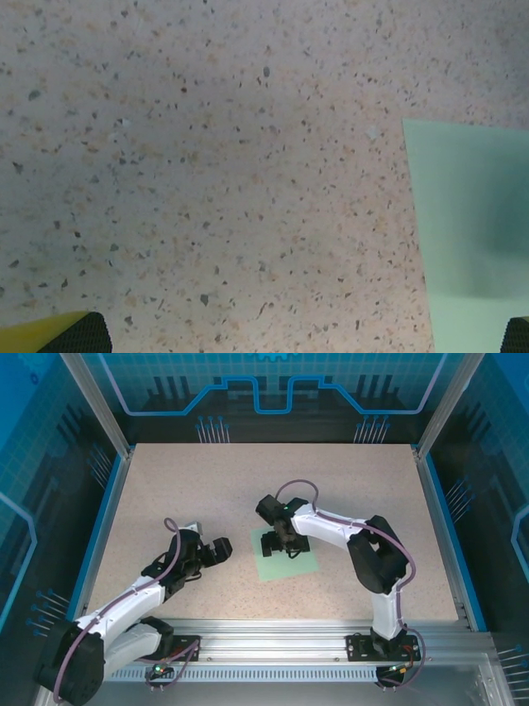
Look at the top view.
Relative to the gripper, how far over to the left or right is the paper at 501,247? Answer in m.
0.119 m to the right, approximately.
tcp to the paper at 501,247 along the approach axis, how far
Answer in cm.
Around 13.9 cm forward.
